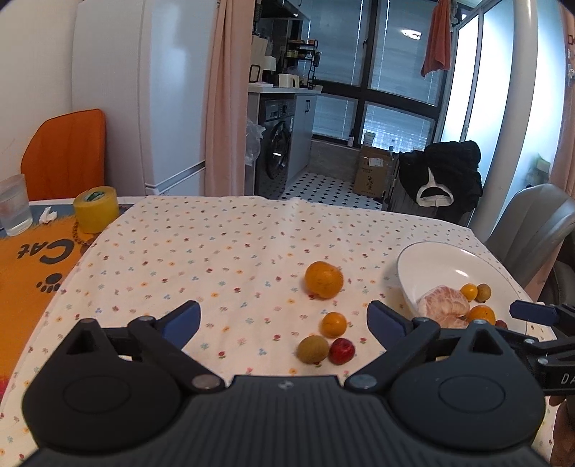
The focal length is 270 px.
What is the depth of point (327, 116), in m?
2.641
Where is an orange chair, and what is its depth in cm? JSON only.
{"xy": [65, 155], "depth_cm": 72.5}
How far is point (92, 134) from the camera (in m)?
0.712
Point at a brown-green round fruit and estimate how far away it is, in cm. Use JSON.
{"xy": [313, 348], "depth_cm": 22.4}
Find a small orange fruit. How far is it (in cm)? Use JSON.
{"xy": [333, 324], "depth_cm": 24.8}
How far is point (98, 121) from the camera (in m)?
0.720
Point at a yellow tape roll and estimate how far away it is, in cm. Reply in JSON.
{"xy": [96, 209], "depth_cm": 34.5}
